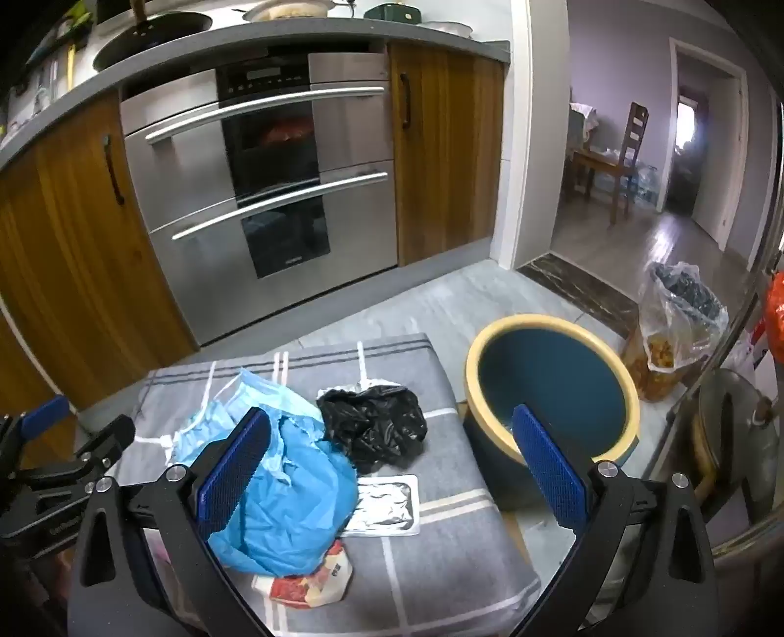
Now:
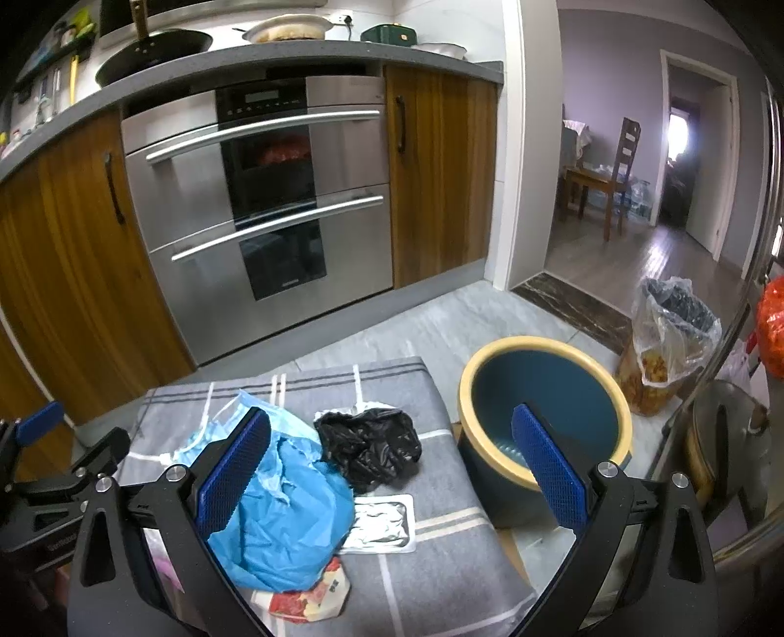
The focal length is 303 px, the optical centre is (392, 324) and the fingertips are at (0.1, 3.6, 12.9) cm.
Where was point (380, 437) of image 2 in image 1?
[384, 415]
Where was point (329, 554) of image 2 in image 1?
[331, 537]
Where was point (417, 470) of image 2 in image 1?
[422, 449]
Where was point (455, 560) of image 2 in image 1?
[460, 542]
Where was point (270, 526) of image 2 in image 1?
[271, 508]
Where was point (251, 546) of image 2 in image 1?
[251, 529]
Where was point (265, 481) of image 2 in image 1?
[266, 461]
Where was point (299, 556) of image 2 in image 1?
[301, 539]
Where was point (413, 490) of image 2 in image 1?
[418, 470]
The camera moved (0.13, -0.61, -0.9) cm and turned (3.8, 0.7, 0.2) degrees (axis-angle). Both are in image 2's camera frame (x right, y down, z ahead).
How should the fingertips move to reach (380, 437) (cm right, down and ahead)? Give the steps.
Match in image 1: (384, 415)
Lens distortion: small
Corrected for the turn = (384, 415) rotated by (-3.8, -0.7, -0.2) degrees = (380, 437)
Disparity in x = 380 − 380 = 0 px, too small to triangulate
Depth ≈ 31.4 cm
Right of the camera ≈ -1.4 cm
Down from the camera ≈ 12.4 cm
From the fingertips = (right, down, depth) − fingertips = (-1.4, 12.4, 31.4) − (0.1, 3.6, 12.9) = (-1.5, 8.8, 18.5) cm
Would closing now pinch that exact spot? no
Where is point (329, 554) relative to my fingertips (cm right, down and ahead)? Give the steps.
Match in image 1: (331, 537)
Lens distortion: too large to triangulate
Depth ≈ 22.1 cm
Right of the camera ≈ -6.0 cm
Down from the camera ≈ 21.8 cm
From the fingertips = (right, down, depth) − fingertips = (-6.0, 21.8, 22.1) − (0.1, 3.6, 12.9) = (-6.1, 18.2, 9.2) cm
Would closing now pinch that exact spot? no
